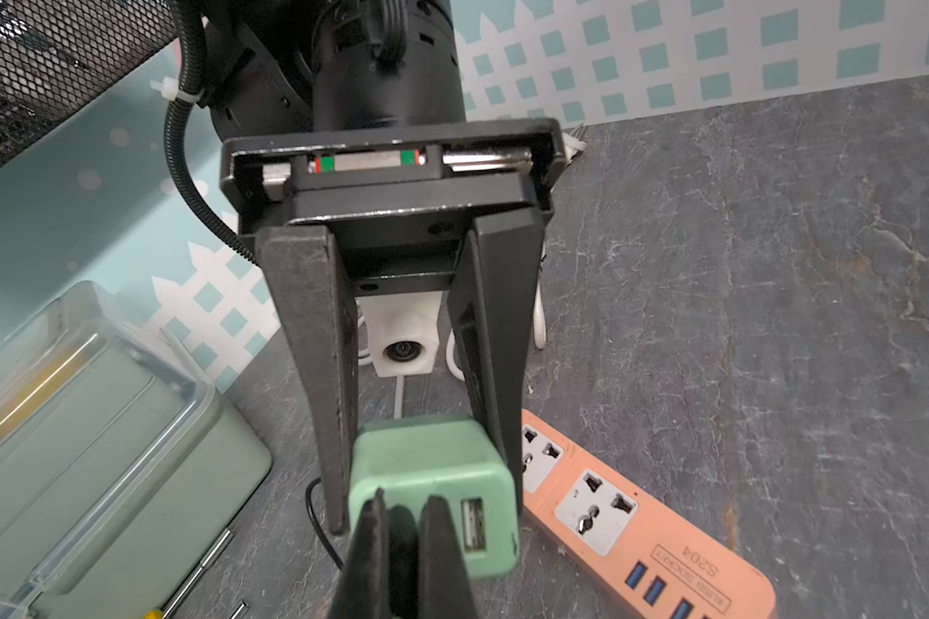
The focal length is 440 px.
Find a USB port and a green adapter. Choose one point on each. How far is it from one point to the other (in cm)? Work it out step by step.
USB port: at (473, 526), depth: about 10.6 cm
Green adapter: at (434, 457), depth: about 10.9 cm
Gap across the image: about 1.7 cm
Depth gap = 10.9 - 10.6 = 0.3 cm
Straight-line distance = sqrt(gap across the image^2 + depth gap^2) = sqrt(1.7^2 + 0.3^2) = 1.7 cm
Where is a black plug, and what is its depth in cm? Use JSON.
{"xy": [403, 539], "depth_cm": 9.0}
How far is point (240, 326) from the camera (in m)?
0.652
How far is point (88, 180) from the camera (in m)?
0.513
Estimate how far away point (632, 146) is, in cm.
50.7
